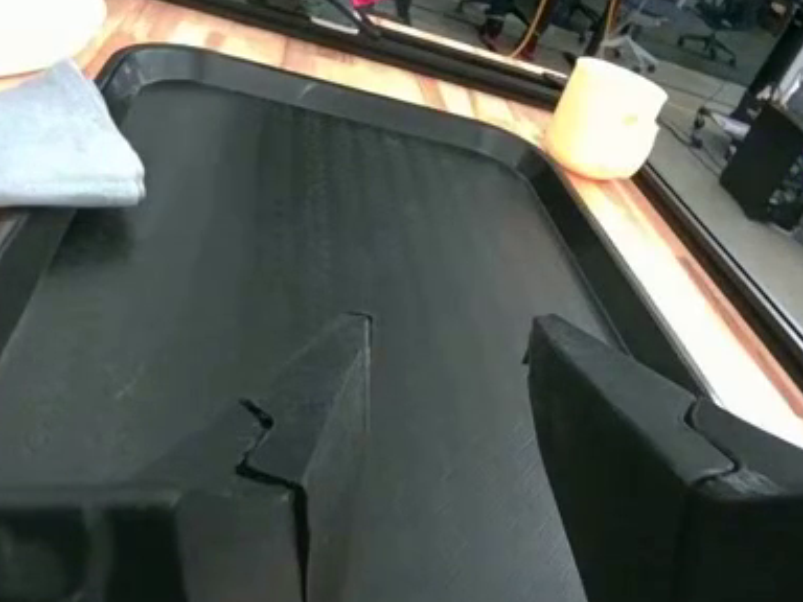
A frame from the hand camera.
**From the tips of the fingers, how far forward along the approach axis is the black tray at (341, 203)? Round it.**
Counting only the direction the gripper points, the black tray at (341, 203) is ahead of the jaw tips by 33 centimeters.

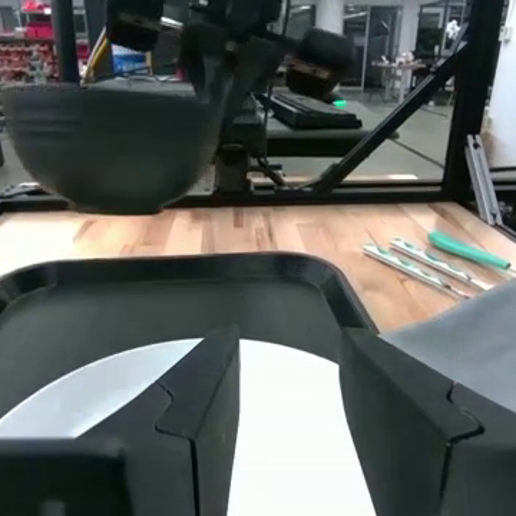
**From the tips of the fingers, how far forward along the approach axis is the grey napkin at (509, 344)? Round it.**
Counting only the direction the gripper points, the grey napkin at (509, 344) is ahead of the jaw tips by 23 centimeters.

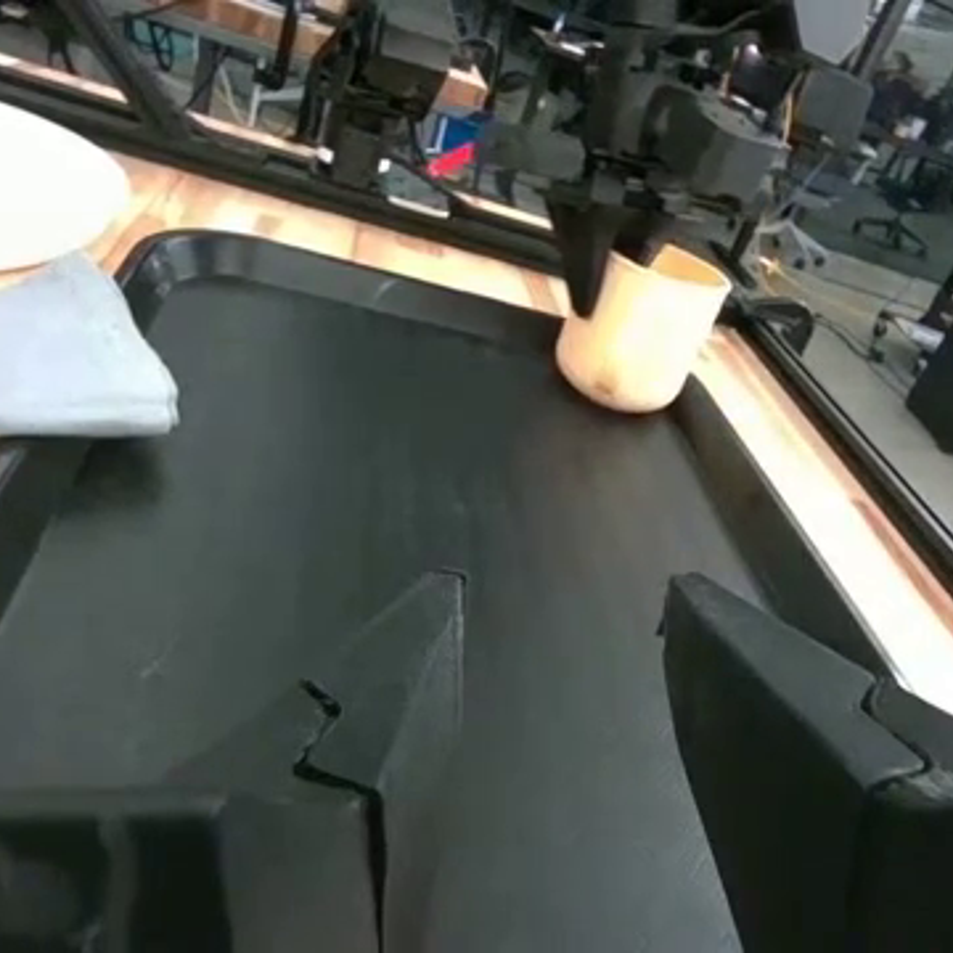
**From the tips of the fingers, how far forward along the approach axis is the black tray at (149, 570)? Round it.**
Counting only the direction the gripper points, the black tray at (149, 570) is ahead of the jaw tips by 17 centimeters.

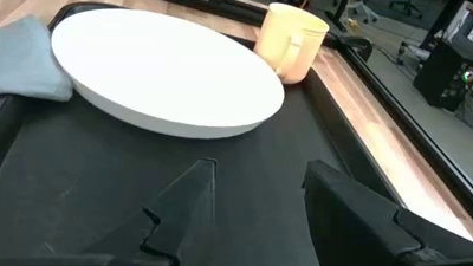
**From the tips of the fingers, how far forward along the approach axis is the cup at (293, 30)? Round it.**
Counting only the direction the gripper points, the cup at (293, 30) is ahead of the jaw tips by 42 centimeters.

